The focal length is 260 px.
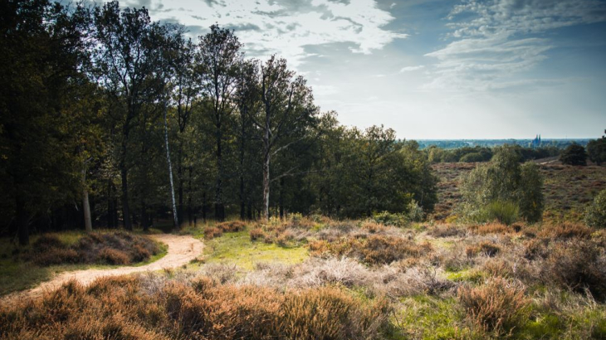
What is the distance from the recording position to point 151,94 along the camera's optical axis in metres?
19.7

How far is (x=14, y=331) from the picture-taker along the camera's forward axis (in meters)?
3.65

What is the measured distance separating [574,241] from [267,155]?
17.9m

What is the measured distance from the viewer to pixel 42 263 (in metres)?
9.47

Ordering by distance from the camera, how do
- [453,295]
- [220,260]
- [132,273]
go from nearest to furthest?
[453,295] → [132,273] → [220,260]

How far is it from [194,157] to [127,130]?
7.46m

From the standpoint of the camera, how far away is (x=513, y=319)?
422 cm

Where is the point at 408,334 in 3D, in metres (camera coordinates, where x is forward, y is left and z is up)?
(4.25, -1.69, -2.65)

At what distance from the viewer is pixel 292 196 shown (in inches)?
1155

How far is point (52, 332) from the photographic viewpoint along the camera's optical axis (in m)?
3.57

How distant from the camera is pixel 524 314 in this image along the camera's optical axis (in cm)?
433

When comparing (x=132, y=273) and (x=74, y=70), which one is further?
(x=74, y=70)

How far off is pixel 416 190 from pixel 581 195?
43.2 metres

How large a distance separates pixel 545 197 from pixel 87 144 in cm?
7418

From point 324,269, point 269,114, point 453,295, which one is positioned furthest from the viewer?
point 269,114

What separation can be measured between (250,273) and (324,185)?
955 inches

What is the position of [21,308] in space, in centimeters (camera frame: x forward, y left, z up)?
(438, 466, -229)

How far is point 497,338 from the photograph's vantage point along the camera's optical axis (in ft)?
13.0

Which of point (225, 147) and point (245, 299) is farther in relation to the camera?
point (225, 147)

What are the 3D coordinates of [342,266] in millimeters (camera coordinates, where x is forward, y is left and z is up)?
(7035, -1050, -2574)

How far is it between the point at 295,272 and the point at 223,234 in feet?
34.1

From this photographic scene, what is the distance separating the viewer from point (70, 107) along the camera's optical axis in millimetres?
13211

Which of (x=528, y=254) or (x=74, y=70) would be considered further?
(x=74, y=70)
